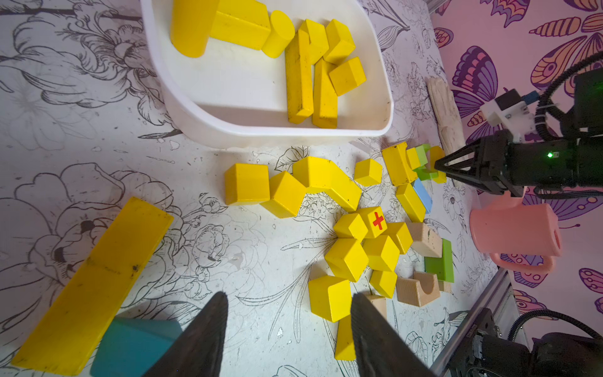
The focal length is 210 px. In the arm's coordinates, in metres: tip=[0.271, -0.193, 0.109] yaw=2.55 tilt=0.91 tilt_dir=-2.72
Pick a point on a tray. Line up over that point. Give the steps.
Tray: at (260, 134)
Spot straight below the gripper: (223, 278)
Error right in the image ≈ -0.003 m
Error up in the image ≈ 0.093 m
Image right, in the arm's axes = (cos(yaw), sin(yaw)) = (cos(2.55), sin(2.55)) = (-0.830, 0.558)
Image up, in the arm's axes = (-sin(yaw), cos(yaw)) = (-0.558, -0.830)
Move = error right * image right + error up * image up = -0.003 * (-0.830, 0.558) + 0.093 * (-0.558, -0.830) = (-0.049, -0.079) m
New position = tip + move = (0.271, -0.193) + (-0.049, -0.079) = (0.222, -0.272) m
Distance to move = sqrt((-0.049)^2 + (-0.079)^2) = 0.093 m
Lined up to begin with (within 0.02 m)? 0.093 >= 0.02, so no
